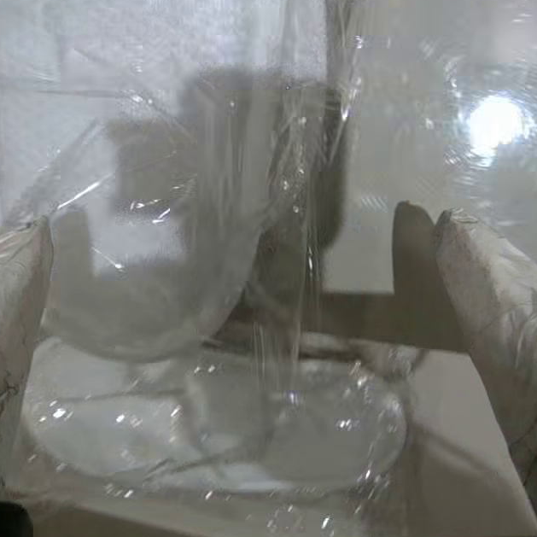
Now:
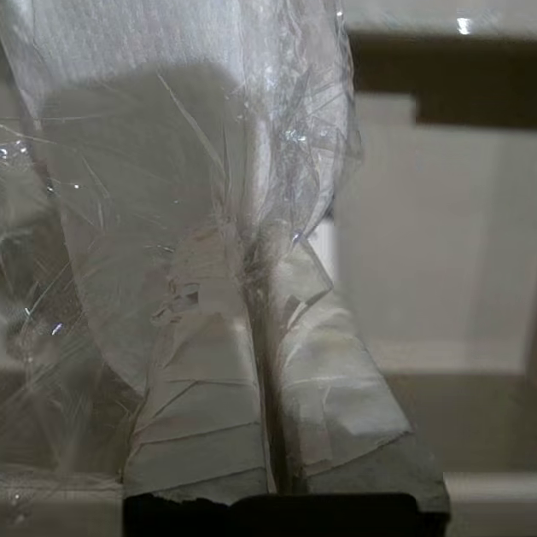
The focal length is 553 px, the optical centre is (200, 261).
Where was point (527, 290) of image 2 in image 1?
out of view
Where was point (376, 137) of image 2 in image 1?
out of view
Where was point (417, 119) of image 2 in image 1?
out of view
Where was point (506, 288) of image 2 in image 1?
out of view
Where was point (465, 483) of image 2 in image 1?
out of view
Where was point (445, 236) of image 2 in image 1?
out of view
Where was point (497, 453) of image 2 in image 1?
out of view
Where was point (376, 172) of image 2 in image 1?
out of view
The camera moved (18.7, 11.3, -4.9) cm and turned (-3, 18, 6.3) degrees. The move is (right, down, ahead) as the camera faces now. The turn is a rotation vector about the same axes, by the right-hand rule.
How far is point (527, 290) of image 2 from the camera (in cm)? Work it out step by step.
In image 1: out of view, so can't triangulate
Depth by eye ≈ 47.9 cm
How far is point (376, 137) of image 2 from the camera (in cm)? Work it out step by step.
In image 1: out of view, so can't triangulate
Depth by eye ≈ 44.5 cm
